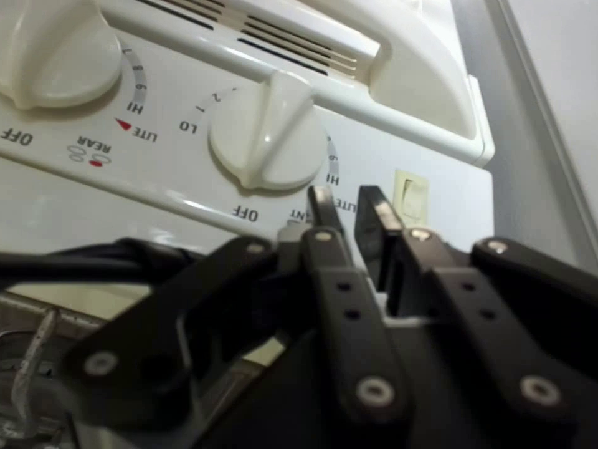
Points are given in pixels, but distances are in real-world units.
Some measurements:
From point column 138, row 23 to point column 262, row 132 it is 0.096 metres.
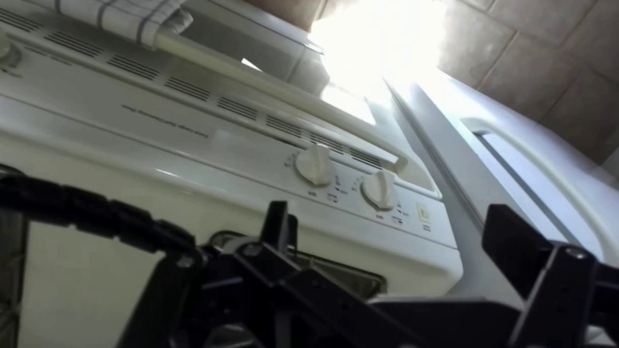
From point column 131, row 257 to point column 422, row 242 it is 0.314 metres.
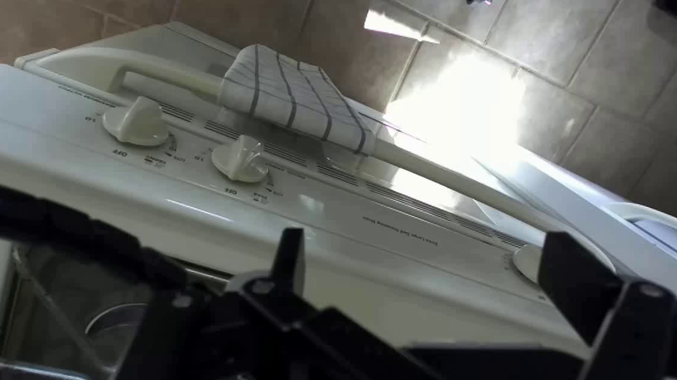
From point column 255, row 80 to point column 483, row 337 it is 0.346 metres.
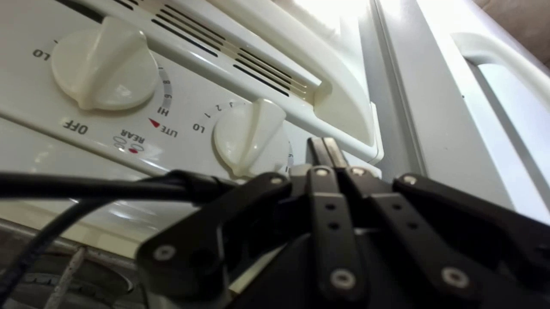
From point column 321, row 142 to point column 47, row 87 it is 0.148 metres.
